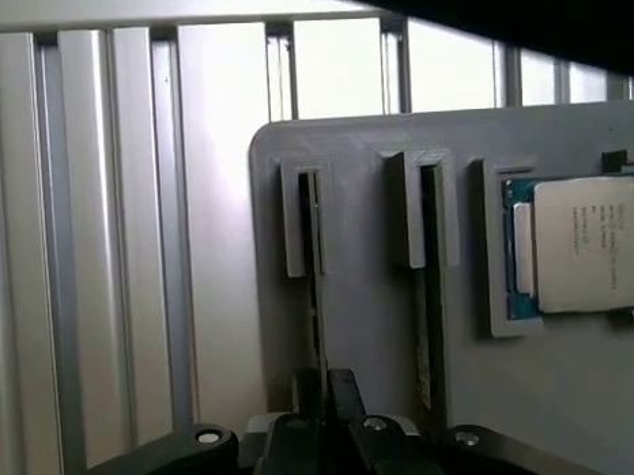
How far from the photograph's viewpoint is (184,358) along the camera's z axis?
18.4 centimetres

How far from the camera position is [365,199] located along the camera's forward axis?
18.1 centimetres

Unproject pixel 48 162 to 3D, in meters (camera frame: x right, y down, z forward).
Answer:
(-0.092, -0.026, 0.178)

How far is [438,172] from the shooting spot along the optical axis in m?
0.16

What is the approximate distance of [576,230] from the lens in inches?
6.79

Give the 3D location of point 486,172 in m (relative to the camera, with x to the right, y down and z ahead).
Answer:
(0.053, -0.021, 0.173)

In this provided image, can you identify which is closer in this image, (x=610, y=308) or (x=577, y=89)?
(x=610, y=308)

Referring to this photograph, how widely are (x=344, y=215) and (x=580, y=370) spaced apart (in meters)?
0.10

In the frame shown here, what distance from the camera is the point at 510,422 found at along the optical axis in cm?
18.6

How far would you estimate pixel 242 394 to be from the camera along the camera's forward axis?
0.18 meters

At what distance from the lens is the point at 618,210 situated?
174 mm

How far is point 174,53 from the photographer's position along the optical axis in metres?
0.18

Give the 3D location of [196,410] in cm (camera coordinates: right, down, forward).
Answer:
(-4.2, 6.0, 18.3)

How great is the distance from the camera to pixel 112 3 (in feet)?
0.58

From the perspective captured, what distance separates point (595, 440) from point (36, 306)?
199 mm

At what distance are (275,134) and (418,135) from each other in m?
0.05

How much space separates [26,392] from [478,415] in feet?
0.51

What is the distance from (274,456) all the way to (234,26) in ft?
0.47

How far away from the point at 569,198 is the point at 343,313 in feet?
0.26
